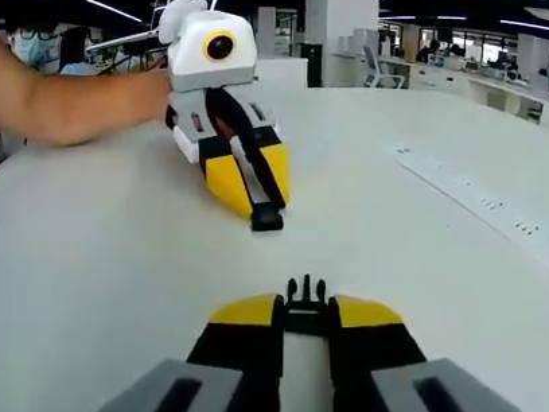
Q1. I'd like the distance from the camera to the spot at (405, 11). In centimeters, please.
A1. 424.7 cm

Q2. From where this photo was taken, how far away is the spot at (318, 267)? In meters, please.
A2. 0.155 m

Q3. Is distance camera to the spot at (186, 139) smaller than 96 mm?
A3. no

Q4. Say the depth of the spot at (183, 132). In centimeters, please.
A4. 21.0 cm

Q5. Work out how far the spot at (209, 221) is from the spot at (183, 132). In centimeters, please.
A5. 7.3 cm

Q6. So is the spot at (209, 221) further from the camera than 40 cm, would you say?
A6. no

